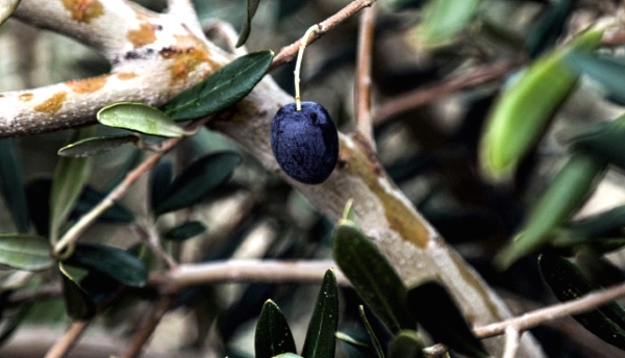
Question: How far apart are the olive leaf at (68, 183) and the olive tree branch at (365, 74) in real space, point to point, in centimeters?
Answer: ~8.8 cm

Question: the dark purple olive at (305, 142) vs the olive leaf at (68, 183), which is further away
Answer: the olive leaf

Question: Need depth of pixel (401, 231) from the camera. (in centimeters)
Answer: ~27.6 cm

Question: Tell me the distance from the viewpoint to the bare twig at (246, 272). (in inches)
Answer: ~12.8 in

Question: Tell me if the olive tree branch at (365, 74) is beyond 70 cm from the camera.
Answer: no

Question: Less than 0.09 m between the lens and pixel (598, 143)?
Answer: no

